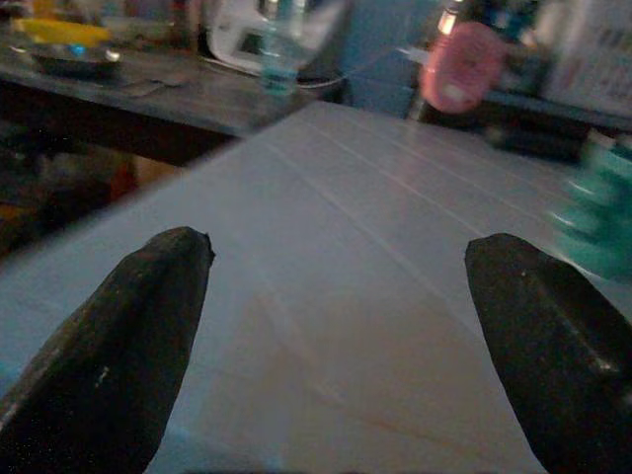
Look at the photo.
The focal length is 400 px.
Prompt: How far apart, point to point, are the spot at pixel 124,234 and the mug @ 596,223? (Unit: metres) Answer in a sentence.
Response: Going straight from the spot at pixel 124,234 to the mug @ 596,223 covers 0.333 metres.

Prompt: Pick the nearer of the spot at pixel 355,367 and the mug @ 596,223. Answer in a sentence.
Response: When the spot at pixel 355,367 and the mug @ 596,223 are compared by distance to the camera, the closer is the spot at pixel 355,367.

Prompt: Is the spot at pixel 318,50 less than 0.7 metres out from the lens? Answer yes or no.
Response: No

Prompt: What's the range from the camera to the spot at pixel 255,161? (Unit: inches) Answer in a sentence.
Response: Along the camera's viewing axis, the spot at pixel 255,161 is 16.3 inches out.

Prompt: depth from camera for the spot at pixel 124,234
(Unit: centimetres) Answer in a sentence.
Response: The depth of the spot at pixel 124,234 is 24.8 centimetres.

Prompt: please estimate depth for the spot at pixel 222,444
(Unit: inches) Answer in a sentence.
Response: From the lens, the spot at pixel 222,444 is about 5.5 inches away.

